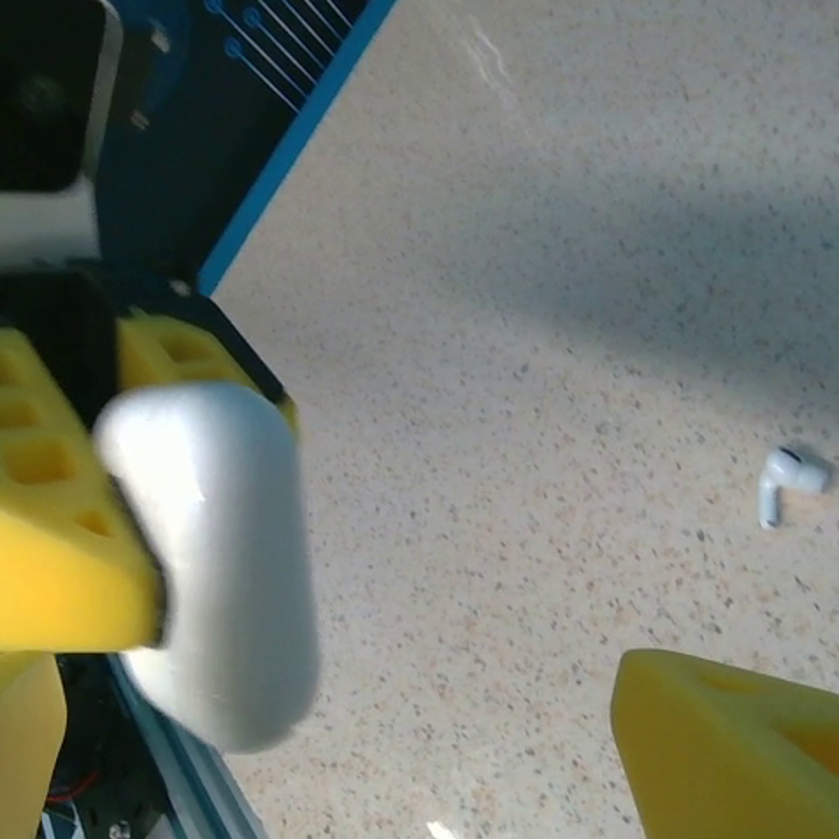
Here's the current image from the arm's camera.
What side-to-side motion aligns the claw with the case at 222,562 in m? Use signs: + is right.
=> -0.016
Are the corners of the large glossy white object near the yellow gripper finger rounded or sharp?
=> Rounded
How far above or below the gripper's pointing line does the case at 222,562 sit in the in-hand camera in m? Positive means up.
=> 0.011
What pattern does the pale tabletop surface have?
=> Small brown and grey speckles
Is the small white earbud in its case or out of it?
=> Out of it
